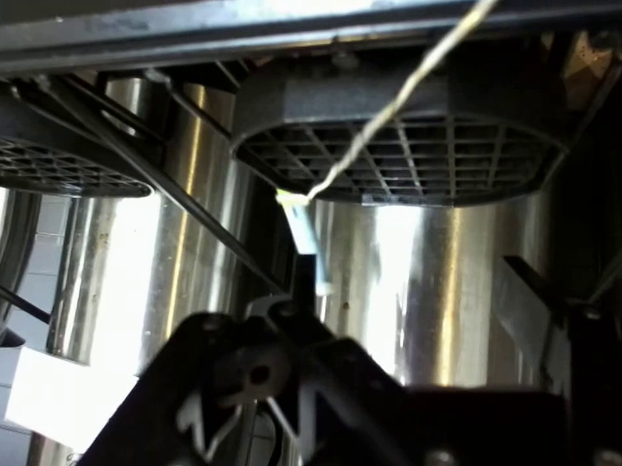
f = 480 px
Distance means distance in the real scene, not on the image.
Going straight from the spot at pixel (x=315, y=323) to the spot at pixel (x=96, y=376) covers 20.2cm.
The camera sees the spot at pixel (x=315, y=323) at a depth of 11.7cm.
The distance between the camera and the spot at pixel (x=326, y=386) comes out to 8.8cm.
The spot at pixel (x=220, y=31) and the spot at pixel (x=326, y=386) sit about 7.6cm from each other.
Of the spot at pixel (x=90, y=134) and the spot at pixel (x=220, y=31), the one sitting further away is the spot at pixel (x=90, y=134).
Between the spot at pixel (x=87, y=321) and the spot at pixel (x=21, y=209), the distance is 13.3cm.
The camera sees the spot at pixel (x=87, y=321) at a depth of 27.8cm.
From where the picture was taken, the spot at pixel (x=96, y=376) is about 26.9cm away.
